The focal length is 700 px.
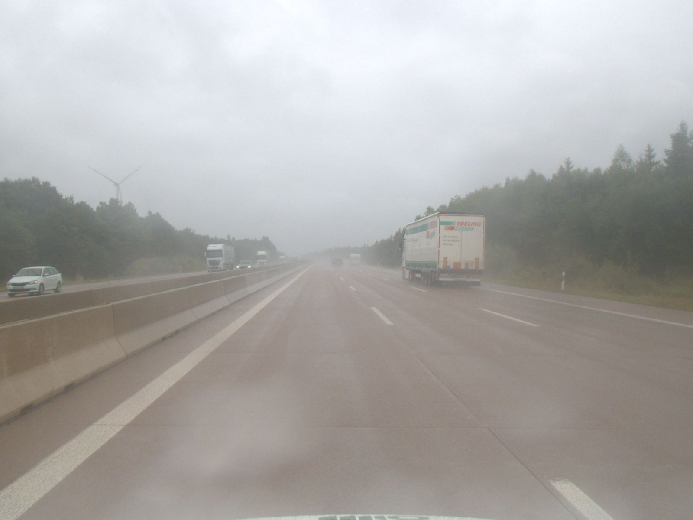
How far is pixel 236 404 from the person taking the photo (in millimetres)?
7343

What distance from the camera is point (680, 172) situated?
5456 centimetres

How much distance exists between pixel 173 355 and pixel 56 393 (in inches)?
147

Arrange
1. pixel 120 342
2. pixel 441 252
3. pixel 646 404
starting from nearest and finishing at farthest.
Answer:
pixel 646 404 → pixel 120 342 → pixel 441 252

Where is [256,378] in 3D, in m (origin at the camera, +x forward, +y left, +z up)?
(8.86, 1.14, -1.43)

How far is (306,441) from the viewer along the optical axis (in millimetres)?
5883

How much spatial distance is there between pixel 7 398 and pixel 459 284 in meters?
32.1

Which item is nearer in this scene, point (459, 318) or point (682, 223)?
point (459, 318)

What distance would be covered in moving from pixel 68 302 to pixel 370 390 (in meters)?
8.88

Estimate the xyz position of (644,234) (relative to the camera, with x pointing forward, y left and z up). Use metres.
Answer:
(50.64, -21.44, 1.76)

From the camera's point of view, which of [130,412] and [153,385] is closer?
[130,412]

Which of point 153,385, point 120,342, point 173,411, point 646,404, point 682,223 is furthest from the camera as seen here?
point 682,223

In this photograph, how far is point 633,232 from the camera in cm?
5198

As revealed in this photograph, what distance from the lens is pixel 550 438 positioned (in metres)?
6.10

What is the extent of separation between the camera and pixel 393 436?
610cm

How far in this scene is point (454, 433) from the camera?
6217 mm

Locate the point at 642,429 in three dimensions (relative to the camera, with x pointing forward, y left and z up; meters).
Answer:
(6.45, -2.71, -1.48)

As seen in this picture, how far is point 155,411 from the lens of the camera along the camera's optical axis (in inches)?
271

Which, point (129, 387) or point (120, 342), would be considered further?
point (120, 342)

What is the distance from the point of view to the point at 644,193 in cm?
5032

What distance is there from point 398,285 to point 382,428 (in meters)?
31.3

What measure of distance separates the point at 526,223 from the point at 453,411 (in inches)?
1230

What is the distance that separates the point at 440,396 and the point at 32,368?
4.38 m
